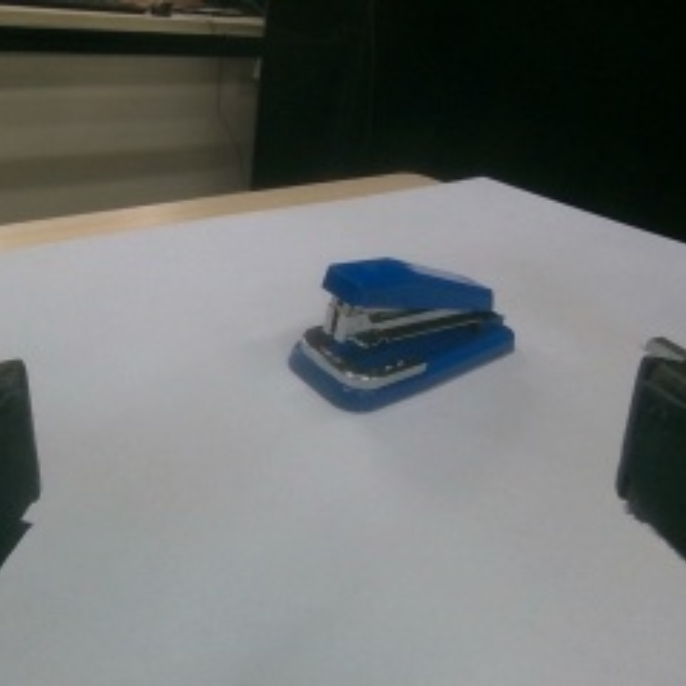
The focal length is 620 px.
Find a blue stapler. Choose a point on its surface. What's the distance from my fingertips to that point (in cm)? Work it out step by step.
Where the fingertips would meet: at (316, 384), depth ≈ 11.4 cm
Blue stapler: at (413, 330), depth ≈ 31.7 cm
Forward = object depth - fingertip depth = 31.7 - 11.4 = 20.3 cm
Right of the fingertips ≈ 6.7 cm
Down from the fingertips ≈ -1.4 cm
Straight-line distance = √(forward² + right² + down²) = √(20.3² + 6.7² + (-1.4)²) = 21.4 cm
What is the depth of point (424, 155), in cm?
114.9
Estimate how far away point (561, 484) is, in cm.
26.3
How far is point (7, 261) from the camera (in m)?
0.394
